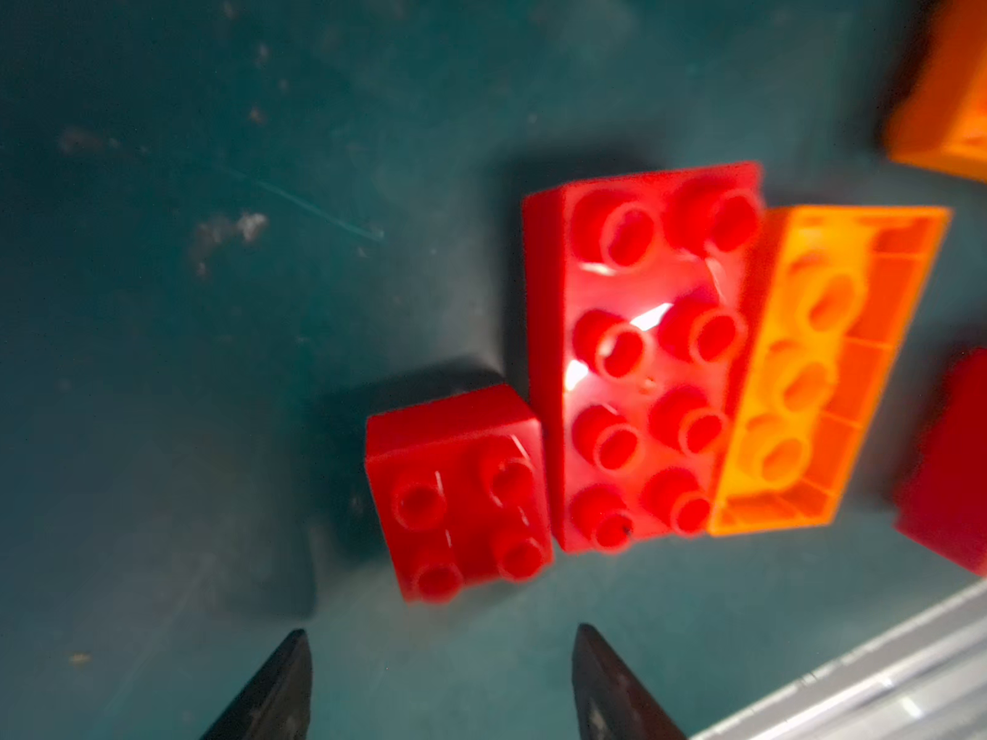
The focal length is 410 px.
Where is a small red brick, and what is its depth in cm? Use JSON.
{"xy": [458, 493], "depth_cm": 7.6}
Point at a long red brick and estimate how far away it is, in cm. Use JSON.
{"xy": [646, 351], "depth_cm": 7.0}
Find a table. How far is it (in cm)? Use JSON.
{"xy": [112, 321], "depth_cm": 7.6}
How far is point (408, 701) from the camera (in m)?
0.122
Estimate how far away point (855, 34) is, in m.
0.076
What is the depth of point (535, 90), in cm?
7.3
